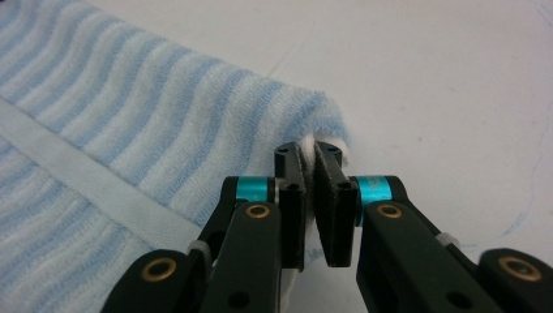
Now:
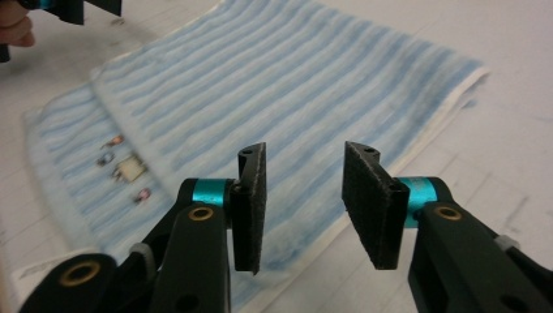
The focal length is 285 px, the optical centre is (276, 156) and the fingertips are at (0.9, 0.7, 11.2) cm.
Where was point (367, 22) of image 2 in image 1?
[181, 49]
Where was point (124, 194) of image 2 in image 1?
out of view
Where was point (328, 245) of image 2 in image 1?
out of view
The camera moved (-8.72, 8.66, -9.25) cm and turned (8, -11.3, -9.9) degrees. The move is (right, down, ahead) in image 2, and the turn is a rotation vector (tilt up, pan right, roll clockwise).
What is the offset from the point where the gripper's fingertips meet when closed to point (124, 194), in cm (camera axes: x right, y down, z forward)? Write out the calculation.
Same point in image 1: out of view, so can't triangulate
Depth ≈ 18.4 cm
Right of the camera = (x - centre x) · depth / focal length = (124 - 276) · 18.4 / 285 = -9.8 cm
Down from the camera = (y - centre y) · depth / focal length = (194 - 156) · 18.4 / 285 = 2.5 cm
Offset = (right, down, depth) - fingertips = (-9.8, 2.5, 18.4) - (0.9, 0.7, 11.2) = (-10.7, 1.8, 7.2) cm
Between the fingers? no
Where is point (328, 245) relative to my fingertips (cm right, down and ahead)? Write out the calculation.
Same point in image 1: out of view, so can't triangulate
Depth ≈ 14.8 cm
Right of the camera = (x - centre x) · depth / focal length = (328 - 276) · 14.8 / 285 = 2.7 cm
Down from the camera = (y - centre y) · depth / focal length = (245 - 156) · 14.8 / 285 = 4.6 cm
Offset = (right, down, depth) - fingertips = (2.7, 4.6, 14.8) - (0.9, 0.7, 11.2) = (1.8, 3.9, 3.6) cm
Between the fingers? no
